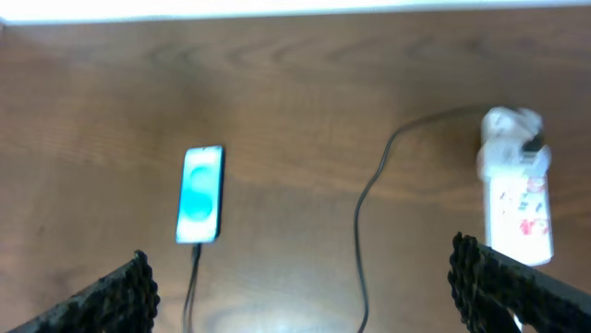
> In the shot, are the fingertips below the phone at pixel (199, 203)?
yes
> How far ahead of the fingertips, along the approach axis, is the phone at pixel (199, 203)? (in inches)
around 13.9 inches
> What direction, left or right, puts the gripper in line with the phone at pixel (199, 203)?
left
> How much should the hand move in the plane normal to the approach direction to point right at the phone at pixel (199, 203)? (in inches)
6.1 inches left / 7.5 inches down
